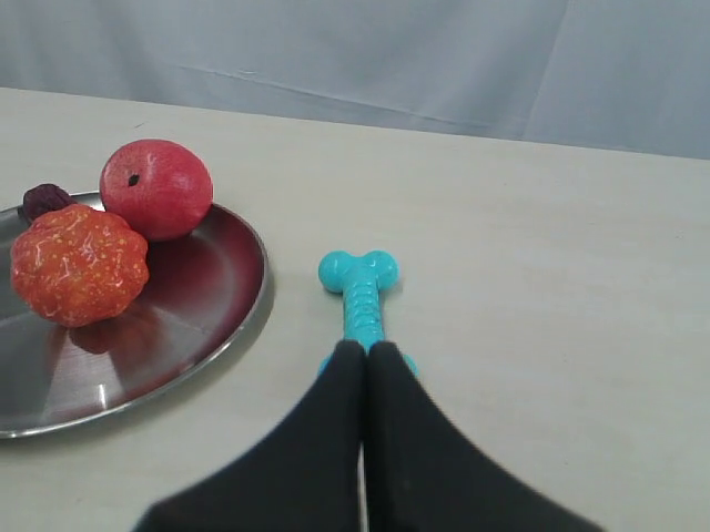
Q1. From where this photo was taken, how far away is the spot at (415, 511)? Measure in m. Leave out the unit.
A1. 0.057

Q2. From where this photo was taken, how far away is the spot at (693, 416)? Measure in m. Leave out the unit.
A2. 0.342

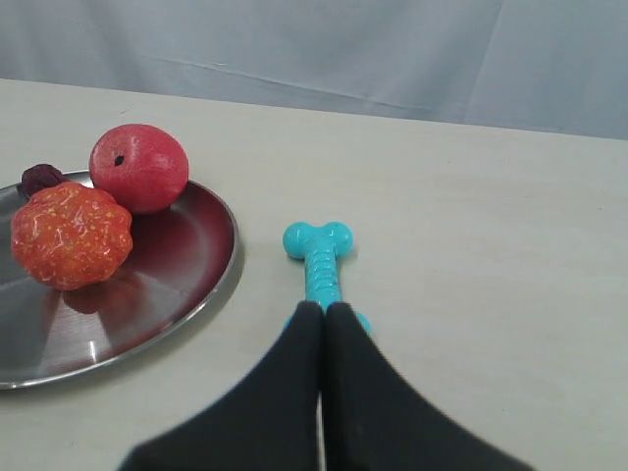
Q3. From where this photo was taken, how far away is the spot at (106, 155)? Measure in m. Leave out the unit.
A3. 0.428

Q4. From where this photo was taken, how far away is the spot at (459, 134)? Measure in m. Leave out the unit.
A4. 0.658

